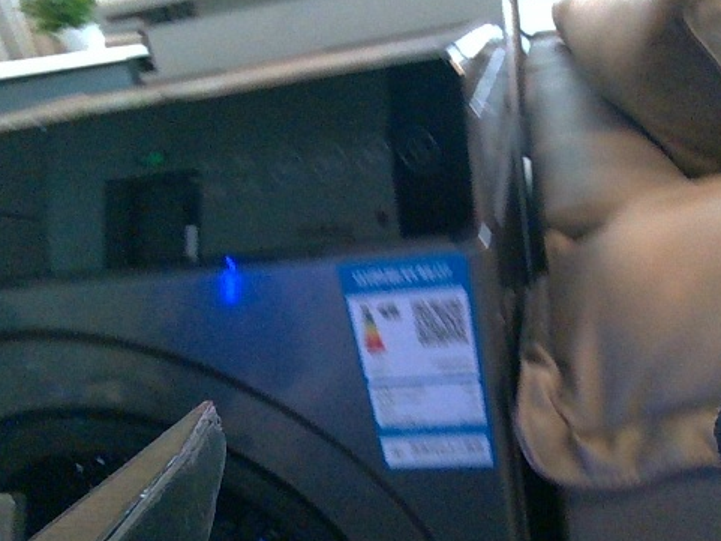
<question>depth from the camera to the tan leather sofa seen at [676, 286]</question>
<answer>330mm</answer>
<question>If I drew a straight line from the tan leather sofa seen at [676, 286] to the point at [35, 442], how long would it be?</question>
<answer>445mm</answer>
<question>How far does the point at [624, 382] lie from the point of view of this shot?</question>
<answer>324mm</answer>
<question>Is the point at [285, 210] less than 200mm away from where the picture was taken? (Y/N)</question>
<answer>N</answer>
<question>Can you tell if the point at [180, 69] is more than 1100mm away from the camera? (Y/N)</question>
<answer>N</answer>
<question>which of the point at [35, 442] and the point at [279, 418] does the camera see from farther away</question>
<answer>The point at [35, 442]</answer>
